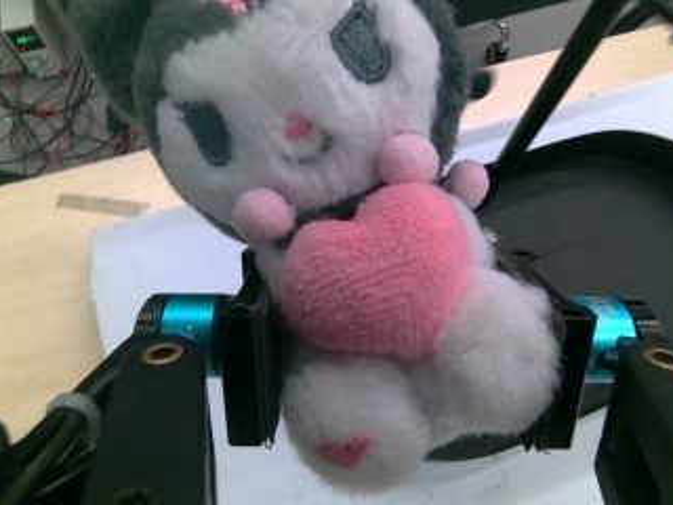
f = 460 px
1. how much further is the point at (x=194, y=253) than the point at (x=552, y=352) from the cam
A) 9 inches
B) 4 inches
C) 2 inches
A
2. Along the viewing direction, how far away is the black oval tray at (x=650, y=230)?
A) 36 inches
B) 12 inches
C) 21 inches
B
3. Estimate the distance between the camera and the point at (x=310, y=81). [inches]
3 inches
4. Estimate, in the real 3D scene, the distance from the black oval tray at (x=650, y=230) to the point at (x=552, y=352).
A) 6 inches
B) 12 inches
B
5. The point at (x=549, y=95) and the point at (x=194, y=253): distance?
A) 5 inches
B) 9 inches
B
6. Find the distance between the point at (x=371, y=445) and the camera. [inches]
3 inches
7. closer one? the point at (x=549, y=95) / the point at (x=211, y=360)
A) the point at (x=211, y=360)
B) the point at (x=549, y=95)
A
